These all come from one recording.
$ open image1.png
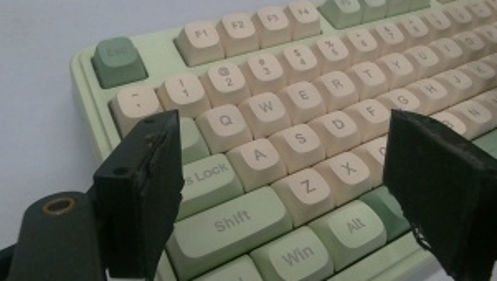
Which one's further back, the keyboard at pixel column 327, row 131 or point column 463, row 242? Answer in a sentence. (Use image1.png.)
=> The farther one is the keyboard at pixel column 327, row 131.
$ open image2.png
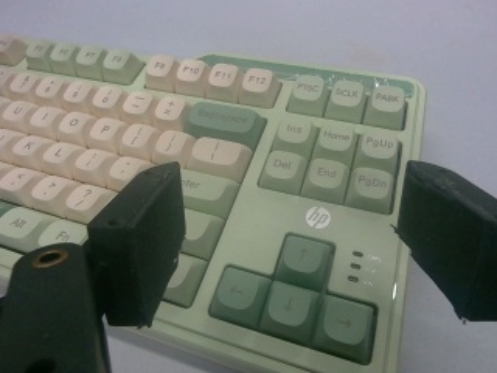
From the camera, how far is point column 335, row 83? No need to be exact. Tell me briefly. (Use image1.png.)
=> 161 millimetres.
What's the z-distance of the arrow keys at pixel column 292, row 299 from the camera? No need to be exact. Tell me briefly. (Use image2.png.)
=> 115 millimetres from the camera.
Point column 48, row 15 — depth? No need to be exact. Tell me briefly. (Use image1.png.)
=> 215 millimetres or so.
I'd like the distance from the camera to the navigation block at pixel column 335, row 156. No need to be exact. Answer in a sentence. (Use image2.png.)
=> It's roughly 145 millimetres from the lens.
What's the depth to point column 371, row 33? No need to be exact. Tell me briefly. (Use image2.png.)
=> Approximately 254 millimetres.
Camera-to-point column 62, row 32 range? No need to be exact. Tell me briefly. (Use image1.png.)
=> Maybe 207 millimetres.
